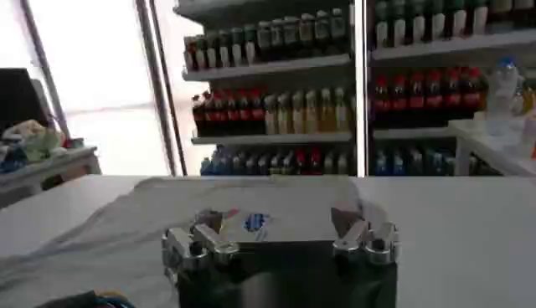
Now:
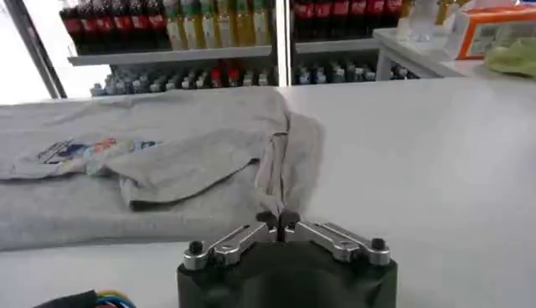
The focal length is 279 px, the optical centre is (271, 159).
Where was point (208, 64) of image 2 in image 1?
[294, 145]
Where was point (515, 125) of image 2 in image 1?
out of view
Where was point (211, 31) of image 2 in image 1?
[300, 121]
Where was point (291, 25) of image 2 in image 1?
[369, 116]
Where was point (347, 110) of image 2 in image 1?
[414, 202]
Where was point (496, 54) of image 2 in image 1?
out of view
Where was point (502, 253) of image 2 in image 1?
out of view
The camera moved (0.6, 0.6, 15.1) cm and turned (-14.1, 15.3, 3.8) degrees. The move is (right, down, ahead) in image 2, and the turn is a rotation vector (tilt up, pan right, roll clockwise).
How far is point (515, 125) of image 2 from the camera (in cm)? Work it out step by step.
Match in image 1: out of view, so can't triangulate
Depth by eye ≈ 33.9 cm
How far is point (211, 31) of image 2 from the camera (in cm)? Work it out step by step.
Match in image 1: (300, 121)
Lens distortion: small
Corrected for the turn = (300, 121) rotated by (14.1, -15.3, -3.8) degrees = (219, 47)
Shift in y = 47 − 31 = 16 px
Pixels from centre = 47 − 159 = -112 px
Depth = (focal length × move down − pixels from centre × move ahead) ÷ shift = (279 × 0.6 − (-112) × 15.1) ÷ 16 = (167.4 − (-1691.2)) ÷ 16 = 1858.6 ÷ 16 = 116.2 cm
